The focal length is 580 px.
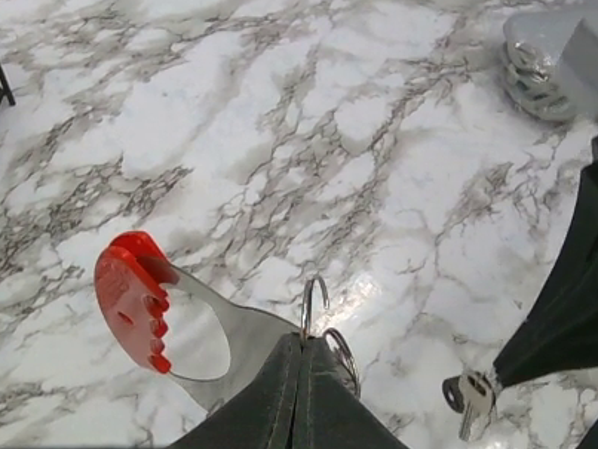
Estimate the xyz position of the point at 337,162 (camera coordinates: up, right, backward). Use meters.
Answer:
(0.055, 0.035, -0.529)

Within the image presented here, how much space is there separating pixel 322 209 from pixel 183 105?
0.15 meters

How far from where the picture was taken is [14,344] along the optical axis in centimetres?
39.9

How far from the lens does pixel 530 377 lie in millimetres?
286

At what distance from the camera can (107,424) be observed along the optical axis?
38.3 centimetres

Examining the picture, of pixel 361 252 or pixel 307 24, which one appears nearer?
pixel 361 252

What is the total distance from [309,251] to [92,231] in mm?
168

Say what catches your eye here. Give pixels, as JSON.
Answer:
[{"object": "thin wire ring", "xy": [315, 304]}]

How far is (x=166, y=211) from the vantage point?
473mm

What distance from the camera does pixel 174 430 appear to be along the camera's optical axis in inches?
15.27

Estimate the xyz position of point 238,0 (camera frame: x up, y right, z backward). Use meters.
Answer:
(0.225, -0.061, -0.609)

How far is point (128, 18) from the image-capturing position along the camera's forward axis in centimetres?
56.9

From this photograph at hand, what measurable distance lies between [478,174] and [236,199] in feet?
0.77

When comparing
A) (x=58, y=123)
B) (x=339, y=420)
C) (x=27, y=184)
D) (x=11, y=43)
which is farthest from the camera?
(x=11, y=43)

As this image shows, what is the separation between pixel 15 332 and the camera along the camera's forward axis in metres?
0.40

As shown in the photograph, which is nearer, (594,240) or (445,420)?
(594,240)

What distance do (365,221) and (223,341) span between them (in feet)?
0.54

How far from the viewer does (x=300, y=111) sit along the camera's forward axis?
1.806ft
